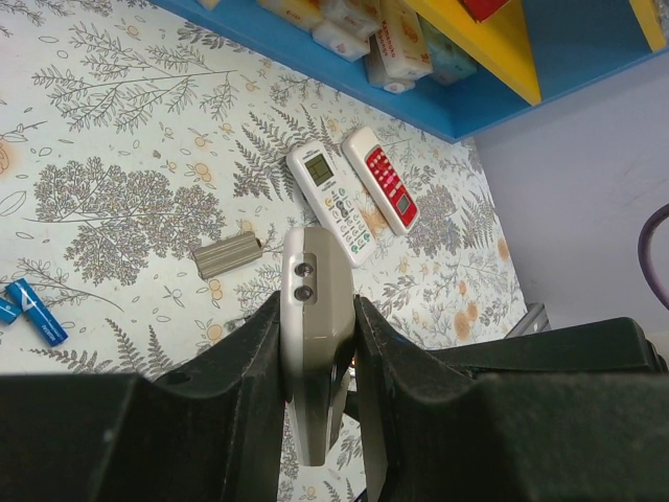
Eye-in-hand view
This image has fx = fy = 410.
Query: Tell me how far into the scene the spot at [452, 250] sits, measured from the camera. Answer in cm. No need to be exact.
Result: Looks like 59 cm.
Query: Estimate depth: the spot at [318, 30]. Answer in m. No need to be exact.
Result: Close to 0.44 m.
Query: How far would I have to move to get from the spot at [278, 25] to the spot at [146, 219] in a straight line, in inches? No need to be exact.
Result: Around 10 in, point to point.
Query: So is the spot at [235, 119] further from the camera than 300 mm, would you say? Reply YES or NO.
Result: YES
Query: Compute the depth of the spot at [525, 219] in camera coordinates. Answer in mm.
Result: It's roughly 745 mm from the lens.
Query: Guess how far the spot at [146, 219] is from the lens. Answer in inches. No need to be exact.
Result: Its depth is about 12 in.
